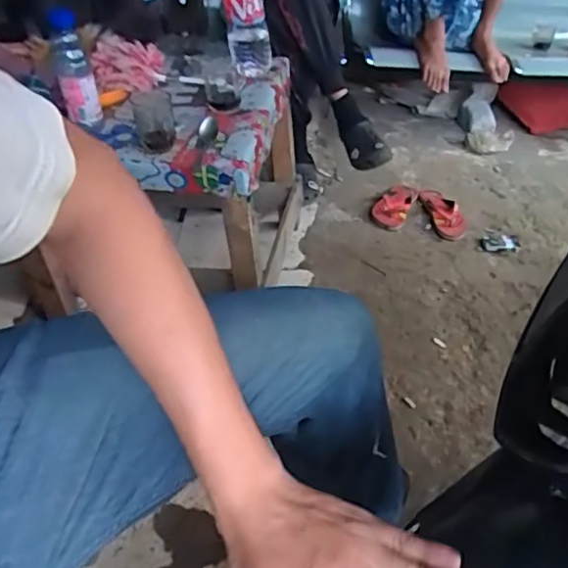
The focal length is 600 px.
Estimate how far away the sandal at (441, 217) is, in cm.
180.7
